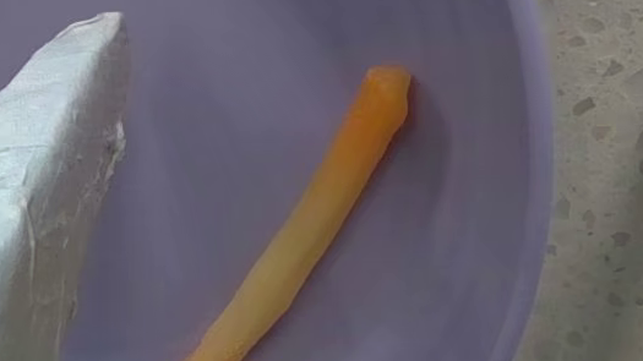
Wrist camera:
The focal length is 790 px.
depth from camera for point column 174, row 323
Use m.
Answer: The depth is 0.174 m.
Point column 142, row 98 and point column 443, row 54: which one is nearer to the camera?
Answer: The nearer one is point column 443, row 54.
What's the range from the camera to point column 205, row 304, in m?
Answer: That's 0.170 m.
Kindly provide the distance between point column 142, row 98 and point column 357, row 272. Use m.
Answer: Around 0.053 m.
